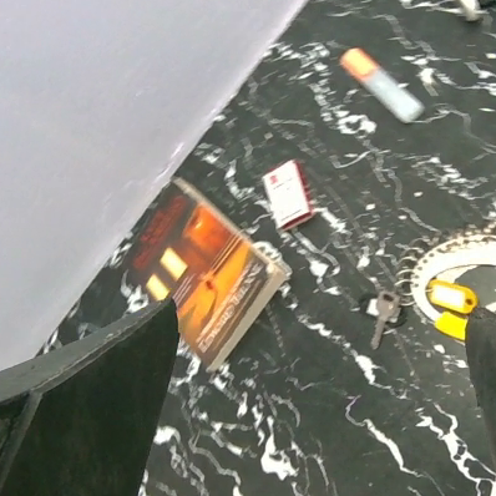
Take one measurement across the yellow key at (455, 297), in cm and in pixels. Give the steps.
Real span ≈ 4.4 cm
Opposite edges: (428, 288), (476, 304)
Span in the image = sqrt((476 - 428)^2 + (304 - 288)^2) = 51 px
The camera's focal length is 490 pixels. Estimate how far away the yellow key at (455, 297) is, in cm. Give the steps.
Depth = focal length * real span / span in the image = 490 * 4.4 / 51 = 42.3 cm
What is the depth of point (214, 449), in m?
0.49
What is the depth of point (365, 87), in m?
0.53
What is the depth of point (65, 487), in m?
0.09
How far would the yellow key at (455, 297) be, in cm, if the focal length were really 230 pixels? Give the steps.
Depth = focal length * real span / span in the image = 230 * 4.4 / 51 = 19.8 cm
